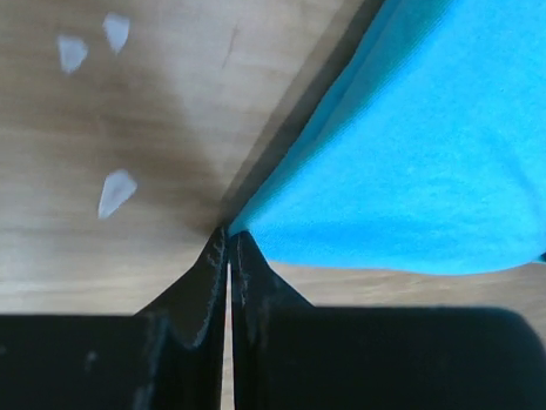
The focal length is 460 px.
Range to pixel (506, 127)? roughly 16.2 centimeters
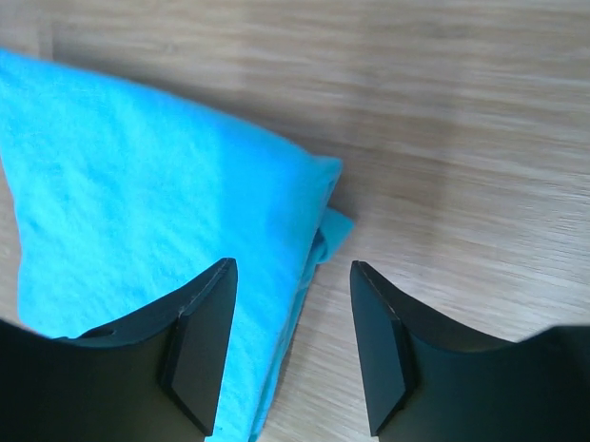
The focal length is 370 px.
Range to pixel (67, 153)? roughly 22.5 centimeters
